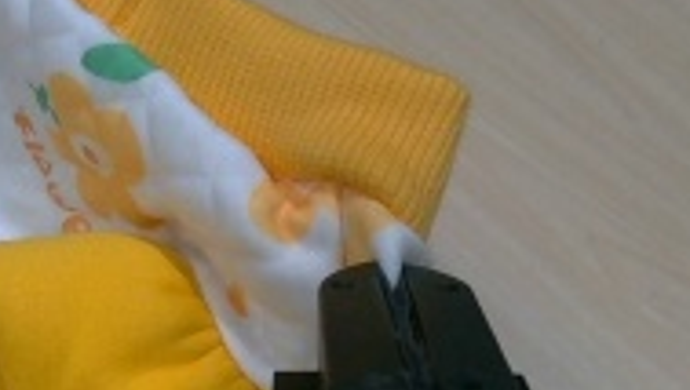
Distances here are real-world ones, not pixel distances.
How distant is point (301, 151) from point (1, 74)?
0.061 metres

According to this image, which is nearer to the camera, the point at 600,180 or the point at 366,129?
the point at 366,129

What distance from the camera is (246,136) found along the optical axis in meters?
0.100

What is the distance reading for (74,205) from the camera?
13.0 centimetres

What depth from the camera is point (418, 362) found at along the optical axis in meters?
0.080

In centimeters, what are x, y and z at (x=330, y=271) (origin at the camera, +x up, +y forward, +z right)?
(-0.9, 9.4, -0.2)

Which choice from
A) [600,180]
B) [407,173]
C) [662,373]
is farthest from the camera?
[600,180]

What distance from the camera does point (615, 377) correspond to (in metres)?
0.236

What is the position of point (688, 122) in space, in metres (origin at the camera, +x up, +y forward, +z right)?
(0.026, 0.292, 0.123)

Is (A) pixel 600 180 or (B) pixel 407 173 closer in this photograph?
(B) pixel 407 173

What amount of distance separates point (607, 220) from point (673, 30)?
0.308 feet

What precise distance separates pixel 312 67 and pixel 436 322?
35mm

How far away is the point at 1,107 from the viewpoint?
0.134 metres

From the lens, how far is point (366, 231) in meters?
0.094

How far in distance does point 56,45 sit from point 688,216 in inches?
8.83

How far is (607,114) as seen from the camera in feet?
0.945

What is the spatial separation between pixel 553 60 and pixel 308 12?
0.297ft

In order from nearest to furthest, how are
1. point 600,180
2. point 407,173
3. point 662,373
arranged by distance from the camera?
point 407,173 → point 662,373 → point 600,180

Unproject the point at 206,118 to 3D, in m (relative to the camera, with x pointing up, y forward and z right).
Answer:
(0.009, 0.100, -0.017)

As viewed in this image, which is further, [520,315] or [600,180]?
[600,180]

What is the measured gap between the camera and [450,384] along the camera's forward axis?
74mm

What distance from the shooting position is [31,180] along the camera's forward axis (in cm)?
13.8
